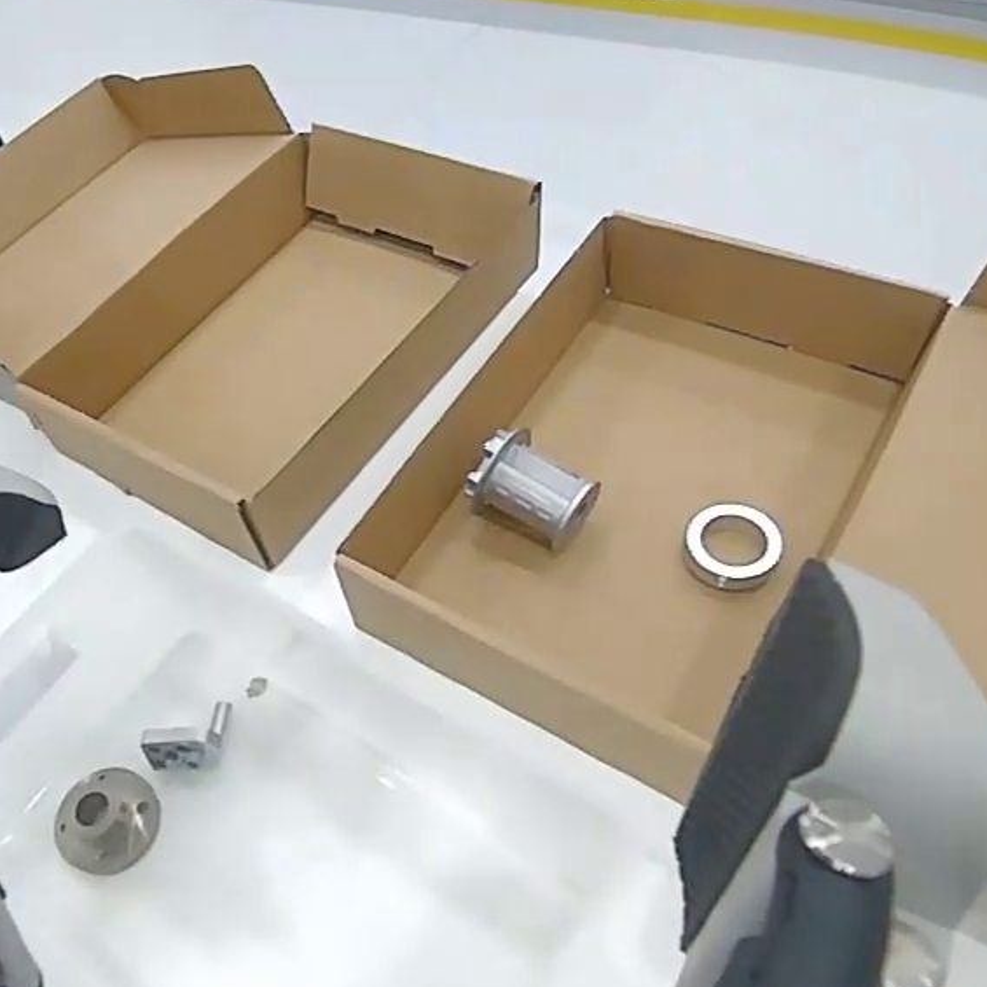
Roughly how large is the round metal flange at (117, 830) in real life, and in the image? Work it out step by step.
Physical span ≈ 5.0 cm
Edge pixels: (73, 786), (143, 856)
Span in the image = √((143 − 73)² + (856 − 786)²) = 99 px
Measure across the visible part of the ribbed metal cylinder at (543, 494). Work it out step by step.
Physical span ≈ 6.4 cm
Edge pixels: (480, 460), (586, 518)
Span in the image = √((586 − 480)² + (518 − 460)²) = 121 px
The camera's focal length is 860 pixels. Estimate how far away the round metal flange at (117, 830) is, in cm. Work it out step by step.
Depth = focal length × physical span ÷ span in the image = 860 × 5.0 ÷ 99 = 43.4 cm
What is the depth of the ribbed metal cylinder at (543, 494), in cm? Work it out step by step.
Depth = focal length × physical span ÷ span in the image = 860 × 6.4 ÷ 121 = 45.5 cm
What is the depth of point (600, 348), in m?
0.549
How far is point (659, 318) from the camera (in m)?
0.555
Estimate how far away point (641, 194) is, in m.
1.108
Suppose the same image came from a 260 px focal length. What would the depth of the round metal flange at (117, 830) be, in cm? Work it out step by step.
Depth = focal length × physical span ÷ span in the image = 260 × 5.0 ÷ 99 = 13.1 cm
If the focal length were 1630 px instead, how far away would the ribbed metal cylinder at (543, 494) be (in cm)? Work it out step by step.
Depth = focal length × physical span ÷ span in the image = 1630 × 6.4 ÷ 121 = 86.2 cm
